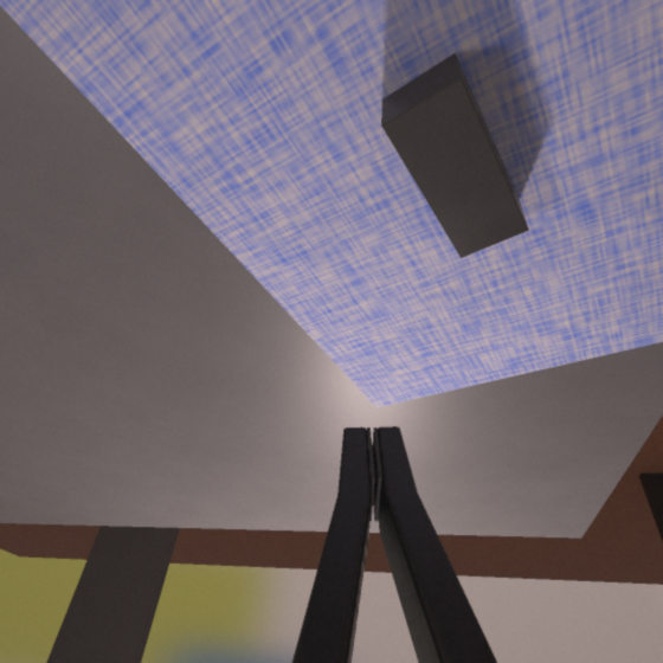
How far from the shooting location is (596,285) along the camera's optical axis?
0.858 feet

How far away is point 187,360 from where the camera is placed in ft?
1.166

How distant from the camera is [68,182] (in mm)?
241

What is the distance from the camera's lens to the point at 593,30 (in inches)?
6.64

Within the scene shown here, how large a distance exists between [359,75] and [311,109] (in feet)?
0.081

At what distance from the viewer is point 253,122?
8.11 inches

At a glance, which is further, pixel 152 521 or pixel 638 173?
pixel 152 521

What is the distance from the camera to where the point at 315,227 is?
24.7cm

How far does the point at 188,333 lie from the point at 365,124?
0.196m

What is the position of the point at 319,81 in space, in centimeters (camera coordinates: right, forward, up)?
(-0.5, 19.0, 10.4)

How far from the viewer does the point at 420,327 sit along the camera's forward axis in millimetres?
301

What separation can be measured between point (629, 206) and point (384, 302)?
135mm

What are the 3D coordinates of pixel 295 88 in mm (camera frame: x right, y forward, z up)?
(-15, 193, 103)

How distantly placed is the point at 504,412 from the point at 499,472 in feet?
0.385

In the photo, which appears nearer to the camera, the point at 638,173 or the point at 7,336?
the point at 638,173

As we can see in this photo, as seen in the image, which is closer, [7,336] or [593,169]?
[593,169]

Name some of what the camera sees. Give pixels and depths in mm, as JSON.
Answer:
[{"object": "block", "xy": [454, 158], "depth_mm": 185}]

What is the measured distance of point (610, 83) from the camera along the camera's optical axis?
18.2 centimetres
